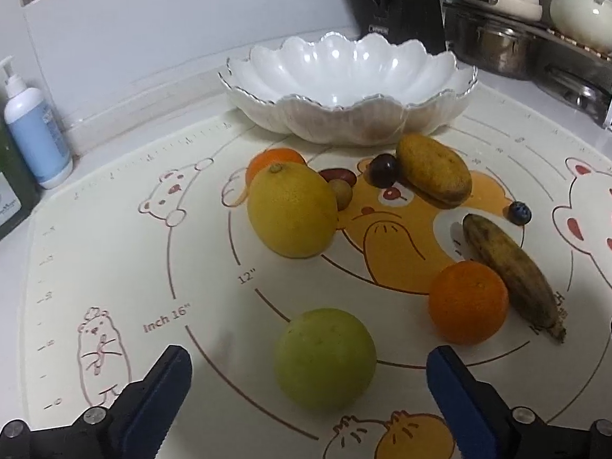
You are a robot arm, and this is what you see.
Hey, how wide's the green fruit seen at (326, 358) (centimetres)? 4.5 cm wide.
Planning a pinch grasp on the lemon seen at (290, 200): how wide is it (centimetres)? I'd say 5.2 cm.
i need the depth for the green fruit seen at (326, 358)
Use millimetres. Looks like 132 mm.
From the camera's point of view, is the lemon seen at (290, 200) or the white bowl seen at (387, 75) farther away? It's the white bowl.
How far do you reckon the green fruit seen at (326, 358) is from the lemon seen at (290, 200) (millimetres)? 86 mm
